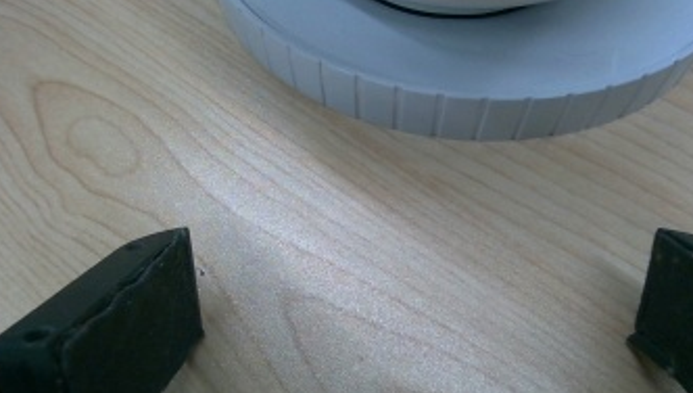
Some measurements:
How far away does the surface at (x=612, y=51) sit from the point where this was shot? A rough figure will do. ~11 centimetres
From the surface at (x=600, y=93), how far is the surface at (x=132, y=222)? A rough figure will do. ~11 centimetres
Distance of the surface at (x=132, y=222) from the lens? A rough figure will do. ~11 centimetres
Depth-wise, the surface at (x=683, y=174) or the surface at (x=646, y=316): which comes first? the surface at (x=646, y=316)
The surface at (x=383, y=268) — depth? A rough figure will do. ~10 centimetres
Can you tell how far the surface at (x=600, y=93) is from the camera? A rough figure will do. ~10 centimetres
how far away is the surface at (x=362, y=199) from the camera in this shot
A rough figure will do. ~11 centimetres
